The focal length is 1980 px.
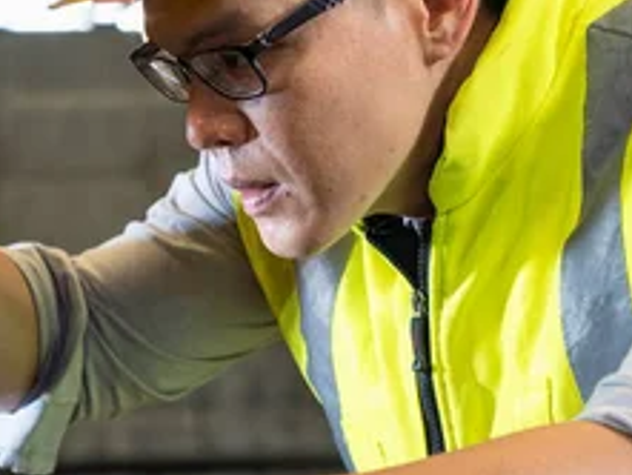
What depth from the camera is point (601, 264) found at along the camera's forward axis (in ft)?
4.78

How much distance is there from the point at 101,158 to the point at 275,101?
395 cm

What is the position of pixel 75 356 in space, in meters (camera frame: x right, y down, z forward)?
(-0.23, 0.11, 1.89)

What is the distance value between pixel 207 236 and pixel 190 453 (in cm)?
357

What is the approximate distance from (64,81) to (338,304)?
3.81 m

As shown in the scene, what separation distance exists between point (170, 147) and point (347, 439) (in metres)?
3.73

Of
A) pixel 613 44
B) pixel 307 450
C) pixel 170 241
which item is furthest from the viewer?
pixel 307 450

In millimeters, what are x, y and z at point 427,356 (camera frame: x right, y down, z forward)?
(89, 95, 1606)

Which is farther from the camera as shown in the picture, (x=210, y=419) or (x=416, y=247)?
(x=210, y=419)

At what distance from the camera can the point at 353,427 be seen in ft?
5.77

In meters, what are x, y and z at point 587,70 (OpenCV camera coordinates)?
(0.20, -0.13, 1.52)

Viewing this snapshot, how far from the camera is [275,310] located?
1908 millimetres

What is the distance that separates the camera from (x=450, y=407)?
159 centimetres

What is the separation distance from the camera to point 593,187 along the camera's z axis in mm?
1476

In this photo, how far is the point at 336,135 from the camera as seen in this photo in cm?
156

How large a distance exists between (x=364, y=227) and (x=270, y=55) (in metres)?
0.21

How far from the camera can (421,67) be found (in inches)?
62.7

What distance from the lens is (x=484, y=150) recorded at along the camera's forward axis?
154 cm

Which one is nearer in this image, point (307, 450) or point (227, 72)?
point (227, 72)

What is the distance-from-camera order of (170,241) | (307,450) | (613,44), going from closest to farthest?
(613,44)
(170,241)
(307,450)

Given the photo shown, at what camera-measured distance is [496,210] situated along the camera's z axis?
61.5 inches

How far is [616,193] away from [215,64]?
0.33 meters

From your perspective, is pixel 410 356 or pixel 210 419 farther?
pixel 210 419
